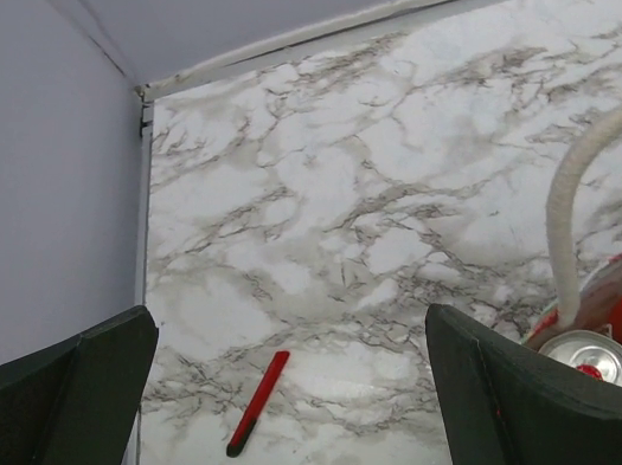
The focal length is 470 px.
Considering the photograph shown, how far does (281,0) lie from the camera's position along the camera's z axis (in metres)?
0.524

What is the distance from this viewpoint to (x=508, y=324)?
37.5 centimetres

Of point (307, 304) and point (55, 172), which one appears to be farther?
point (55, 172)

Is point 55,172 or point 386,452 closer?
point 386,452

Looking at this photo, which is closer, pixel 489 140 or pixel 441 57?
pixel 489 140

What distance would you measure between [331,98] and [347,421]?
0.328 meters

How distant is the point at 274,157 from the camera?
50.1 centimetres

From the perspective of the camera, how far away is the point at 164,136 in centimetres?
55.9

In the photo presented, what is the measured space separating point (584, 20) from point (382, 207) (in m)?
0.267

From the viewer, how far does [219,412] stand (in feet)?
1.374

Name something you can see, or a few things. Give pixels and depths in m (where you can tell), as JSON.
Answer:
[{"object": "rope handle", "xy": [562, 218]}, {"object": "small red stick", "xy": [257, 402], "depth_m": 0.404}]

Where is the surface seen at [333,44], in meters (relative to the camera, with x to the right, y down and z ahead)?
(0.025, -0.212, 0.534)

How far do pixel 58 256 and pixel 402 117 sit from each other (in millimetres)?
363

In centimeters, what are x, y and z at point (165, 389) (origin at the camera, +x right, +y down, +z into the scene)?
(-14.1, 15.3, 44.2)

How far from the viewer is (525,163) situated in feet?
1.375

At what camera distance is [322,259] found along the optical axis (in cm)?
44.3

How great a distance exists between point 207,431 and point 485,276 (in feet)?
0.931

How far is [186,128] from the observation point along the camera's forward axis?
0.553 m
